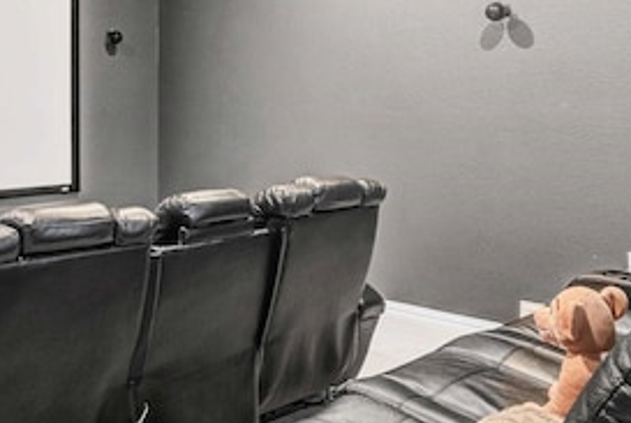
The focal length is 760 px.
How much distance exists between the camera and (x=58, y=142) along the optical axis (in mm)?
5440

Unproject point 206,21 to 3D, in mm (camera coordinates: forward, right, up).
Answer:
(5806, -847, 1480)

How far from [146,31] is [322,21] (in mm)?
1669

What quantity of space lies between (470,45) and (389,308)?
1.68 metres

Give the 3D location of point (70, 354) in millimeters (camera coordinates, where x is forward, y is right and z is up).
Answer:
(1989, -653, -383)

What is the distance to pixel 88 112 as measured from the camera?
5646mm

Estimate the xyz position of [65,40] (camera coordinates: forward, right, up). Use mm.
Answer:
(5374, -1852, 1271)

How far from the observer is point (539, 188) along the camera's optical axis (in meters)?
4.45

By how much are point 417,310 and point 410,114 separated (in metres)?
1.20

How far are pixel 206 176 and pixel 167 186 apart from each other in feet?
1.56

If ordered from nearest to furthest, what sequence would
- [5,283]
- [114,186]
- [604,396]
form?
[604,396]
[5,283]
[114,186]

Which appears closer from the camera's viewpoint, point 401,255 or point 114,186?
point 401,255

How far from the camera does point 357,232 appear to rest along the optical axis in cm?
290

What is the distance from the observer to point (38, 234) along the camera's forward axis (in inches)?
69.3

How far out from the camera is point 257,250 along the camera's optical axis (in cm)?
247

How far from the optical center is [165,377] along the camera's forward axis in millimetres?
2384

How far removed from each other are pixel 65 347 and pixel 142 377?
40 cm

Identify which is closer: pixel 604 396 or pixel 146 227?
pixel 604 396

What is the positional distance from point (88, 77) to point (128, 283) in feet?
13.0

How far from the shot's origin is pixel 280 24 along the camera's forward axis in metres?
5.39

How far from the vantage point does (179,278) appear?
2231 millimetres

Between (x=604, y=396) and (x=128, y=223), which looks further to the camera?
(x=128, y=223)

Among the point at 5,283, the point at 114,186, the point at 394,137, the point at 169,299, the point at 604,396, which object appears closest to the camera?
the point at 604,396
